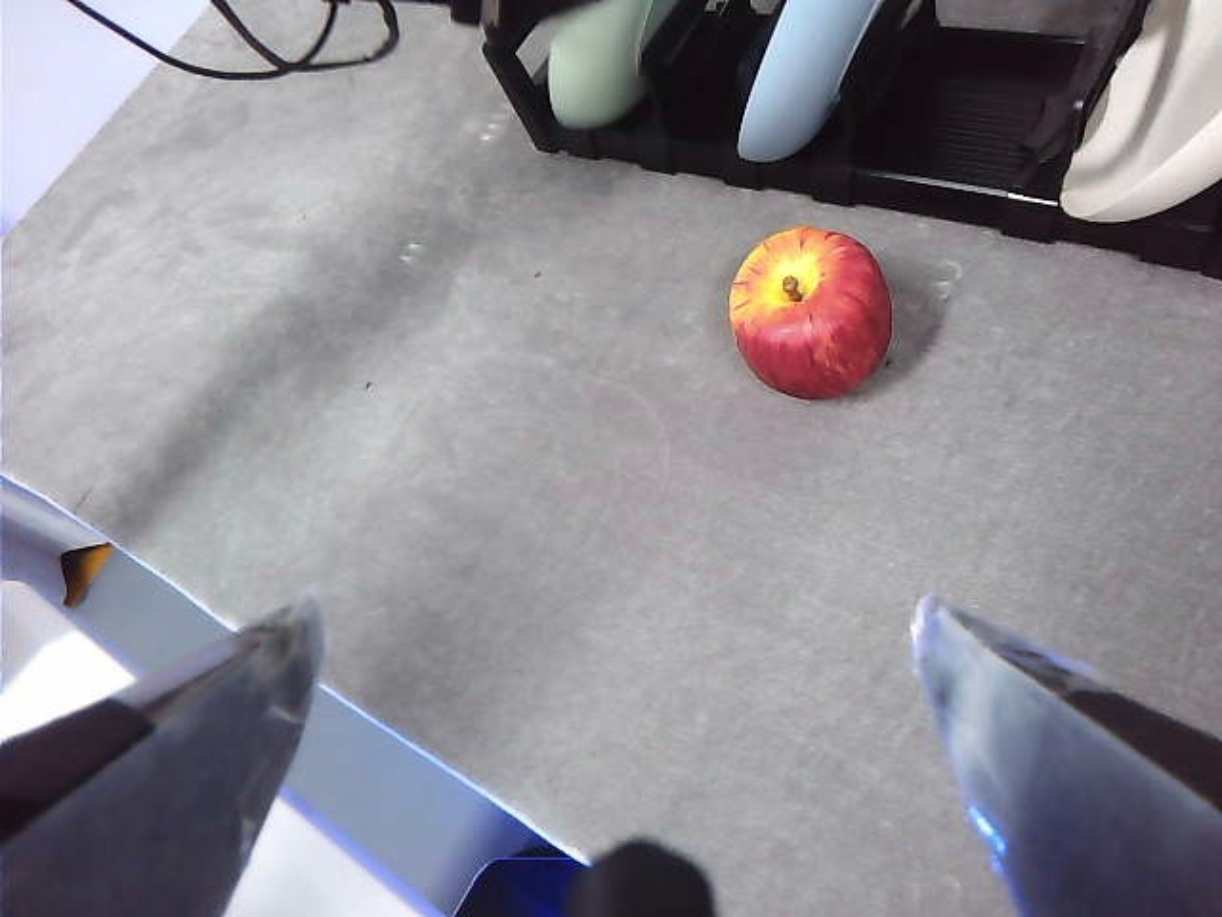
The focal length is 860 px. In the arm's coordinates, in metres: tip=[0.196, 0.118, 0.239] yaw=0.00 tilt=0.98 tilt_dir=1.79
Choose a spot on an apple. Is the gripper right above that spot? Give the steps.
Apple: pixel (808, 295)
Where the gripper would land: (808, 851)
Gap right in the image ≈ 0.032 m
Gap up in the image ≈ 0.203 m
Image right, in the arm's axes = (cos(yaw), sin(yaw)) = (cos(0.00), sin(0.00)) = (1.000, 0.000)
Image up, in the arm's axes = (-sin(yaw), cos(yaw)) = (0.000, 1.000)
Move = gap right × image right + gap up × image up = 0.032 × (1.000, 0.000) + 0.203 × (0.000, 1.000) = (0.032, 0.203) m
Goal = tip + move = (0.196, 0.118) + (0.032, 0.203) = (0.228, 0.321) m
Distance to move = √(0.032² + 0.203²) = 0.206 m
Lined up (within 0.02 m)? 0.206 ≥ 0.02, so no
